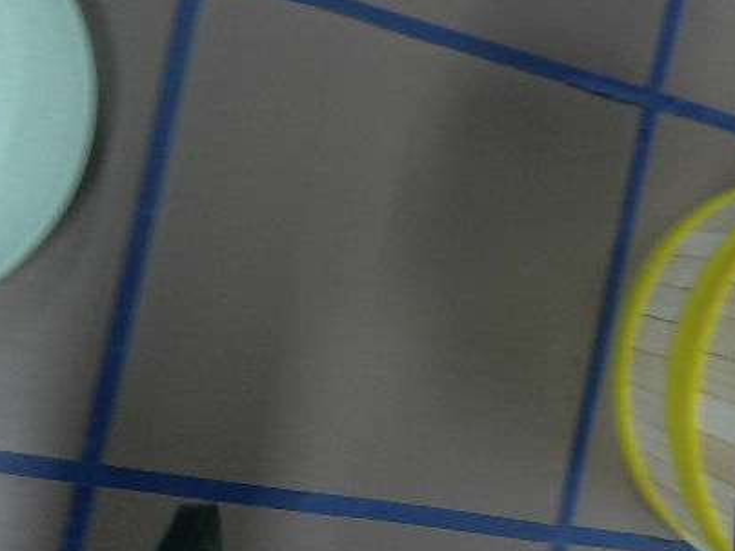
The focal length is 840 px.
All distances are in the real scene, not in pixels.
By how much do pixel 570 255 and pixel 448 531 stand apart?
0.513 ft

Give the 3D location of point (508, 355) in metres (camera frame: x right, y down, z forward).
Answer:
(0.074, 0.042, 0.439)

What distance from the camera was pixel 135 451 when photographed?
0.40 m

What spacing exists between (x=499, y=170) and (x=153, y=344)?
0.624 ft

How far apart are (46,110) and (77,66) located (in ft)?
0.08

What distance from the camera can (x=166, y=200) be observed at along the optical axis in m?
0.39

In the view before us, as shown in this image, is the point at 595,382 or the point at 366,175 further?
the point at 595,382

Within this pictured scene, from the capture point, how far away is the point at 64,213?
0.38 metres

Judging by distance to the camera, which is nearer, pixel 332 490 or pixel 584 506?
pixel 332 490

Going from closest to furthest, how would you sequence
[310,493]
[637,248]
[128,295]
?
[128,295], [310,493], [637,248]

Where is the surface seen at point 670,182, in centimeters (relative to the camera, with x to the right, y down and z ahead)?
(16.6, -5.1, 45.2)

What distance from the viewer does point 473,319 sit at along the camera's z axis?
0.43 meters

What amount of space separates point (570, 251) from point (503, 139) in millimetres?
71

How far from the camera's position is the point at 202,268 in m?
0.40

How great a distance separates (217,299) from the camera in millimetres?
403

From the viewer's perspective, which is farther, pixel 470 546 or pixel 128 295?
pixel 470 546

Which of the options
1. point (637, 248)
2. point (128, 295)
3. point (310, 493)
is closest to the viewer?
point (128, 295)

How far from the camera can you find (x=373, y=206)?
1.365ft

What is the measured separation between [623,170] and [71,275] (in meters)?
0.28

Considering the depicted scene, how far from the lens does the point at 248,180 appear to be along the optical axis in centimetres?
40.1

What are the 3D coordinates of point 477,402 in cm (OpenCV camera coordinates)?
(5.7, 6.6, 43.8)

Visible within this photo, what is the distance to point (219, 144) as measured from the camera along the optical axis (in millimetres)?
396

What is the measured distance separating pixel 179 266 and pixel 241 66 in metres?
0.10
